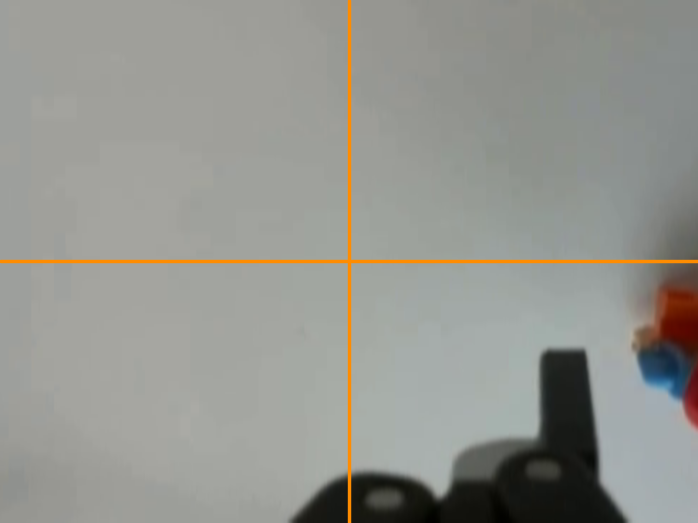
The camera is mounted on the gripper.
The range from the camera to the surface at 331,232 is 19.2 centimeters.
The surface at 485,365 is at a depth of 19.5 centimeters.
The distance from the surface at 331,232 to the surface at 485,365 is 3.8 centimeters.
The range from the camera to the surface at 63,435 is 21.3 centimeters.
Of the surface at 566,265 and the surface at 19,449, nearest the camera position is the surface at 566,265.
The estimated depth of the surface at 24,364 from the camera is 20.9 centimeters.
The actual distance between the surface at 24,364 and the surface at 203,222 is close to 4.6 centimeters.
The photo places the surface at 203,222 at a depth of 19.5 centimeters.
